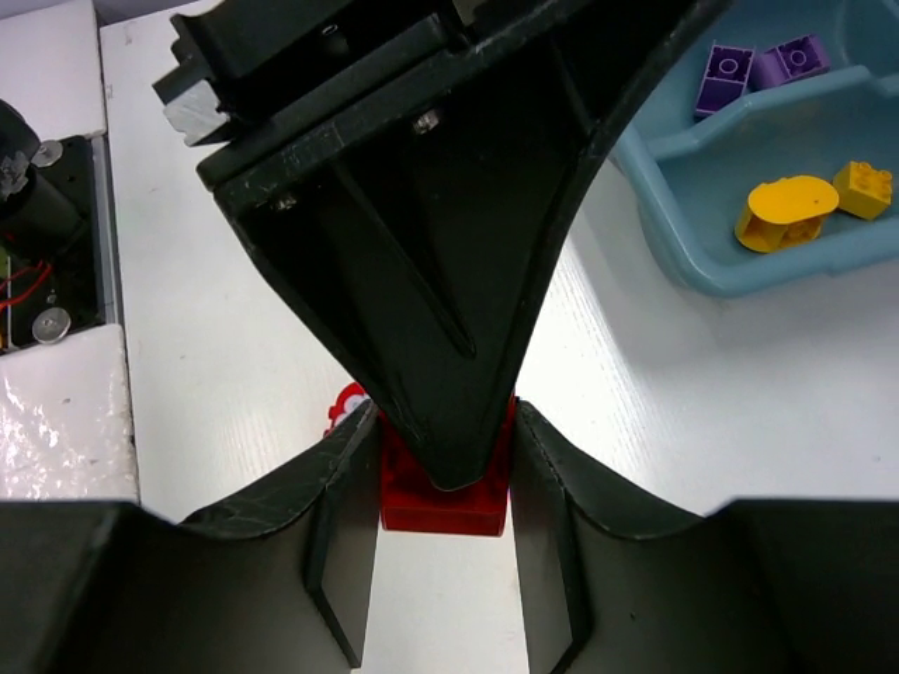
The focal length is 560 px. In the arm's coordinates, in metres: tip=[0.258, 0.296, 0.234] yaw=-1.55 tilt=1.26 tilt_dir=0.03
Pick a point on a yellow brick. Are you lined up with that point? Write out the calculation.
Yellow brick: at (863, 186)
Where the gripper would land if lowered vertically: (444, 412)
Gap right in the picture ≈ 0.297 m
Gap up in the picture ≈ 0.219 m
Picture right, in the arm's axes = (cos(yaw), sin(yaw)) = (cos(-1.55), sin(-1.55)) = (0.021, -1.000)
Picture up, in the arm's axes = (-sin(yaw), cos(yaw)) = (1.000, 0.021)
Move = gap right * picture right + gap up * picture up = 0.297 * (0.021, -1.000) + 0.219 * (1.000, 0.021) = (0.225, -0.292) m
Target = tip + move = (0.258, 0.296) + (0.225, -0.292) = (0.483, 0.004) m
Distance to move = sqrt(0.225^2 + (-0.292)^2) = 0.369 m
Lined up (within 0.02 m)? 0.369 >= 0.02, so no
